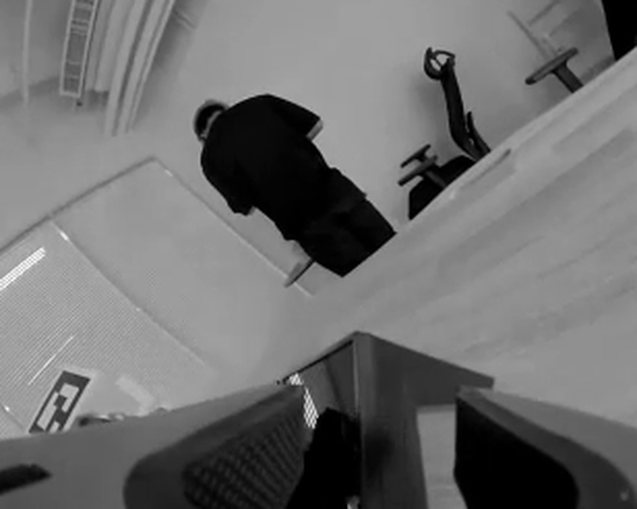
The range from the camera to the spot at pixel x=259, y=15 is 1.94 metres.
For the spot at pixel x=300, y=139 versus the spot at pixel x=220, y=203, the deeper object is the spot at pixel x=220, y=203.
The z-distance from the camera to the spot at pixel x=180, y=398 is 2.04 metres.
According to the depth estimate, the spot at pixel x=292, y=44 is 1.97 metres from the camera.
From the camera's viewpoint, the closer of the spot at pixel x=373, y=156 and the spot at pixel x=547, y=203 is the spot at pixel x=547, y=203.
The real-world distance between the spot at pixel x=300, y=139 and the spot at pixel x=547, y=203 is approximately 1.21 metres.
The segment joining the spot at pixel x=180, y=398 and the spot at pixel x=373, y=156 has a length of 2.17 metres.
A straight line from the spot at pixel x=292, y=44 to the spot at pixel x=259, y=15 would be 0.35 metres long.
